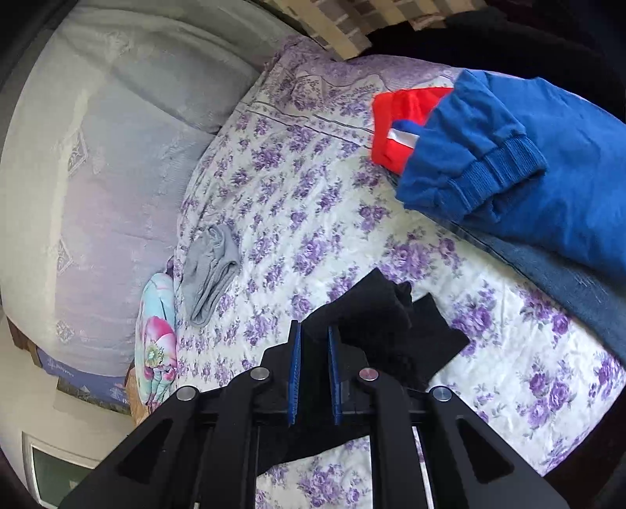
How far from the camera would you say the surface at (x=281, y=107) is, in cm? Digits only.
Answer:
53.2
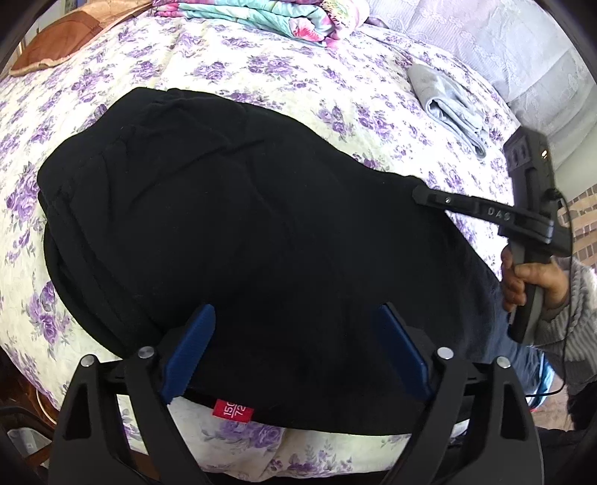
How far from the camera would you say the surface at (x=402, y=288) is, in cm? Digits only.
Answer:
16.5
